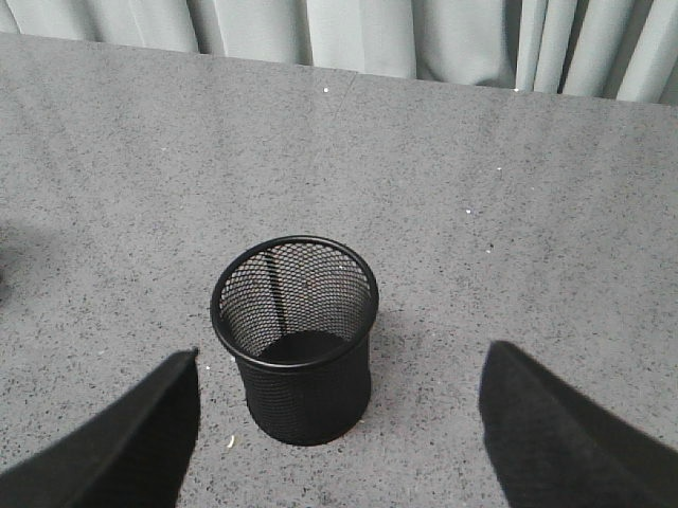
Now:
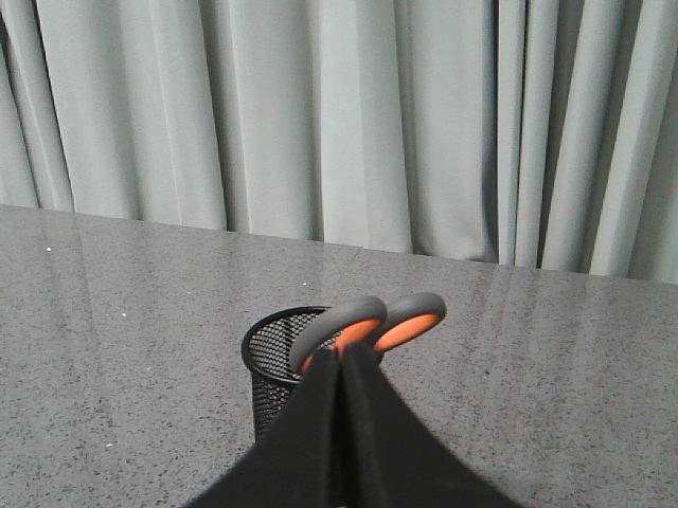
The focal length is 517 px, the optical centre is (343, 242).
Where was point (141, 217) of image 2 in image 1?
[98, 40]
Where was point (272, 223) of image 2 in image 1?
[250, 44]
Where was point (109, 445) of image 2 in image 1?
[101, 352]
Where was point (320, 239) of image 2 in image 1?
[308, 63]
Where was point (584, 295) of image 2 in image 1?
[608, 132]
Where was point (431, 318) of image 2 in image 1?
moved
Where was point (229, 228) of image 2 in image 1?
[201, 50]
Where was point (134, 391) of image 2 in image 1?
[118, 284]
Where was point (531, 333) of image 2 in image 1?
[543, 190]
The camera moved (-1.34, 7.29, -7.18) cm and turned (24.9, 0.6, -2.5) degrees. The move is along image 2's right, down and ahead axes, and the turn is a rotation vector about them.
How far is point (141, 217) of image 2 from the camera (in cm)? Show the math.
In image 1: (98, 40)
Lens distortion: small
Corrected for the turn = (98, 40) rotated by (-24.9, -0.6, 2.5) degrees = (113, 264)
Disparity in y = 264 - 217 = 47 px
Pixels from centre = 264 - 242 = 22 px
Depth = (focal length · move down - pixels from centre · move ahead) / disparity = (517 · 7.29 - 22 · (-7.18)) / 47 = (3768.93 - (-157.96)) / 47 = 3926.89 / 47 = 83.6 cm
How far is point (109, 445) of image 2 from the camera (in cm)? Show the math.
In image 1: (101, 352)
Lens distortion: small
Corrected for the turn = (101, 352) rotated by (-24.9, -0.6, 2.5) degrees = (29, 617)
Disparity in y = 617 - 445 = 172 px
Pixels from centre = 617 - 242 = 375 px
Depth = (focal length · move down - pixels from centre · move ahead) / disparity = (517 · 7.29 - 375 · (-7.18)) / 172 = (3768.93 - (-2692.5)) / 172 = 6461.43 / 172 = 37.6 cm
